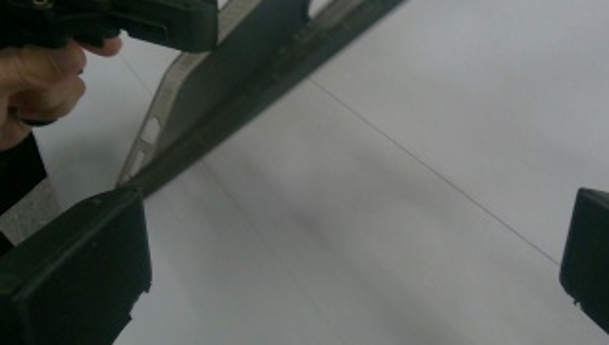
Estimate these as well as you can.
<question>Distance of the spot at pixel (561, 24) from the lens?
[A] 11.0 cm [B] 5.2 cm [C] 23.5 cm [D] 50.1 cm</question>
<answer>C</answer>
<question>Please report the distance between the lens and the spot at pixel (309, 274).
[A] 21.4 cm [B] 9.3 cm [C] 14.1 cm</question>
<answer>A</answer>
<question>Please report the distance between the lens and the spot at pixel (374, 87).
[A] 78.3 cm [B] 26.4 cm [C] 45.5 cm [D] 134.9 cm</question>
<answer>B</answer>
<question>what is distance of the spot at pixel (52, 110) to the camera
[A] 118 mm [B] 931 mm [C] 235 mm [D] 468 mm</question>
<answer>C</answer>
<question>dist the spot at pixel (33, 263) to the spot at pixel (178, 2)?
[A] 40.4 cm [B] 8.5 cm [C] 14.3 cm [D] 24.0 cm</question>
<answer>C</answer>
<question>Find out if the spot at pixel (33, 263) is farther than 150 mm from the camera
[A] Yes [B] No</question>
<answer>B</answer>
